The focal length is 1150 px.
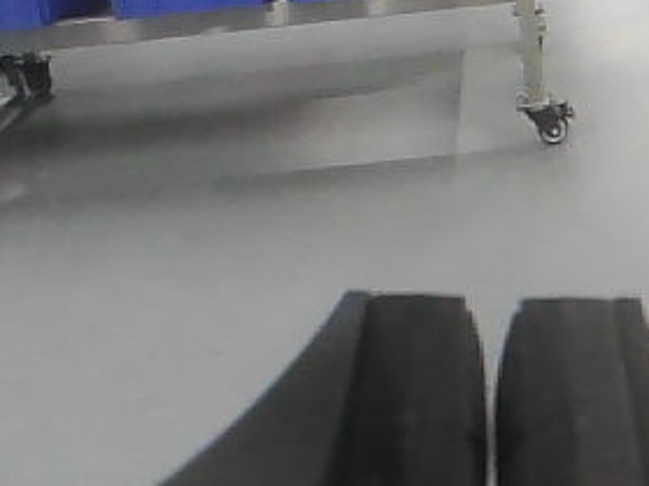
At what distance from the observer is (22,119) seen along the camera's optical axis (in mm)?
3245

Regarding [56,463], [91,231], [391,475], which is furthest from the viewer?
[91,231]

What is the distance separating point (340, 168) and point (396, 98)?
1.338 ft

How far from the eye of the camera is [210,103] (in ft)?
10.316

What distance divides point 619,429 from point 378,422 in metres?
0.020

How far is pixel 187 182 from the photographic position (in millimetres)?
2677

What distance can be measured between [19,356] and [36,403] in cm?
17.1

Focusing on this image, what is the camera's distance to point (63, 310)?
2.235 m

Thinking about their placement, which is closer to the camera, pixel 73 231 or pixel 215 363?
pixel 215 363

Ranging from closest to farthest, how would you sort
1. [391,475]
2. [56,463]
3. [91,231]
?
[391,475] → [56,463] → [91,231]

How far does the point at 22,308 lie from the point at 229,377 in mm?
558

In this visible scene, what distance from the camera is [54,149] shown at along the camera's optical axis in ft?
9.902

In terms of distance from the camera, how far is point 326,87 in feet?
10.190

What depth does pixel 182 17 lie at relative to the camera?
7.690 ft

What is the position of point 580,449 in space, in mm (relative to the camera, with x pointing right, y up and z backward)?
(19, -16, -88)

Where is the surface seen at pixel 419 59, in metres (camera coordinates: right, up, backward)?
(0.260, 0.509, -3.174)

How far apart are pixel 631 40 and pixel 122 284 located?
5.000ft

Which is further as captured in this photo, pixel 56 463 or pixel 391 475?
pixel 56 463

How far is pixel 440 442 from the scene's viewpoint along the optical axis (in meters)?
0.095

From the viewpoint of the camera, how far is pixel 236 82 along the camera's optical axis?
3255 millimetres

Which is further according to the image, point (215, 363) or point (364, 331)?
point (215, 363)

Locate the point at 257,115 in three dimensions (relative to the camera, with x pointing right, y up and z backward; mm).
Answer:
(-176, 329, -2986)

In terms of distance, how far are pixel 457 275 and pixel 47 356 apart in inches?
28.21
